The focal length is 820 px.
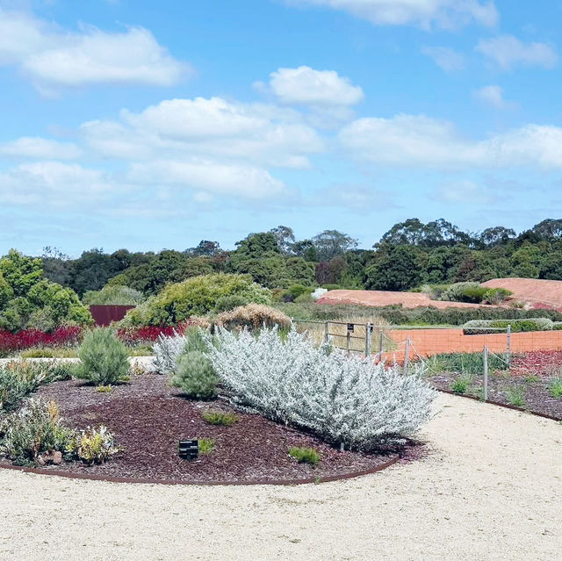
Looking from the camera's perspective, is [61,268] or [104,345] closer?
[104,345]

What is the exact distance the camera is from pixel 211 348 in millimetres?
11906

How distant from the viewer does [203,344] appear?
12602 mm

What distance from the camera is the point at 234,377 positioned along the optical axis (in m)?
10.5

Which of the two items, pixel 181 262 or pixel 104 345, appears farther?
pixel 181 262

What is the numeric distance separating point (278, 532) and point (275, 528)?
0.37 feet

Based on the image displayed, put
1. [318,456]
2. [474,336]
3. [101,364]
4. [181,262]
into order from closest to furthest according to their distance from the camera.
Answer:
1. [318,456]
2. [101,364]
3. [474,336]
4. [181,262]

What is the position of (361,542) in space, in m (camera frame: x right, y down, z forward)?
(0.61, 1.98, 6.17)

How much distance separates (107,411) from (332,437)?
9.04 ft

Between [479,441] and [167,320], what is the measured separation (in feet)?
49.8

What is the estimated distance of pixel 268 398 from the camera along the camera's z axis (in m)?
9.89

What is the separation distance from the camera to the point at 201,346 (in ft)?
41.2

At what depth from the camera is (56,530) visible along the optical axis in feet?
20.3

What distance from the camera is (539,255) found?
59.8m

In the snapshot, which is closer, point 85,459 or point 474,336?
point 85,459

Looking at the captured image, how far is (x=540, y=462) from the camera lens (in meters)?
9.39

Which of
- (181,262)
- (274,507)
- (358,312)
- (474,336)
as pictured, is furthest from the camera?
(181,262)

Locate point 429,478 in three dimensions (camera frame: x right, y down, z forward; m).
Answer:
(1.53, 2.03, 8.41)

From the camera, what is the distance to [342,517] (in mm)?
6816

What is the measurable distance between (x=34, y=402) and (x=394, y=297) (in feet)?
129

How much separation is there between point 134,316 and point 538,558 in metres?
20.6

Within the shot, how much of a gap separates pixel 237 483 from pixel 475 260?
178 ft

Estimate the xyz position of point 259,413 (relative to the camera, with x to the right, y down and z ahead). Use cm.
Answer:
(-26, 164, 1005)
